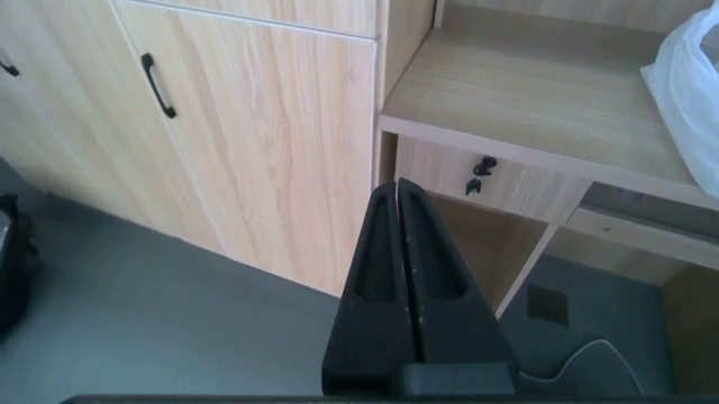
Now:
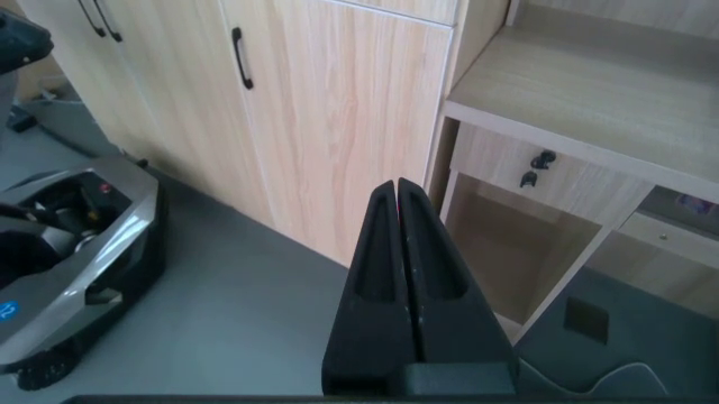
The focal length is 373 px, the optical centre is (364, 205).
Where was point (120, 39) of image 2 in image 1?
[17, 73]
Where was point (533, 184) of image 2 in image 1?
[478, 190]
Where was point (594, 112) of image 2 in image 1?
[529, 113]
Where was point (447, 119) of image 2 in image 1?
[384, 133]
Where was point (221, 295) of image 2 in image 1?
[176, 336]
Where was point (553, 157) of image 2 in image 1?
[494, 163]
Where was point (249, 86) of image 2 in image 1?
[172, 115]
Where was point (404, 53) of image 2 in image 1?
[330, 70]
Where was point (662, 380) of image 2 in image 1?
[621, 353]
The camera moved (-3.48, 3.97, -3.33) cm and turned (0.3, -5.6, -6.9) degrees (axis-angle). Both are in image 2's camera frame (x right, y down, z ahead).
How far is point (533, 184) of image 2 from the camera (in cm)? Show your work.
Match in image 1: (478, 190)
Lens distortion: small
Corrected for the turn = (478, 190) rotated by (-0.3, 5.6, 6.9) degrees = (520, 208)
Parallax in y = 208 - 184 = 24 px
Pixels from centre = 208 - 205 = 3 px
Depth = (focal length · move down - pixels from centre · move ahead) / parallax = (373 · 3.97 - 3 · (-3.33)) / 24 = (1480.81 - (-9.99)) / 24 = 1490.8 / 24 = 62.1 cm
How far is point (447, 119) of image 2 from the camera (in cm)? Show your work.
Match in image 1: (384, 133)
Lens distortion: small
Corrected for the turn = (384, 133) rotated by (-0.3, 5.6, 6.9) degrees = (429, 139)
Parallax in y = 139 - 119 = 20 px
Pixels from centre = 139 - 205 = -66 px
Depth = (focal length · move down - pixels from centre · move ahead) / parallax = (373 · 3.97 - (-66) · (-3.33)) / 20 = (1480.81 - 219.78) / 20 = 1261.03 / 20 = 63.1 cm
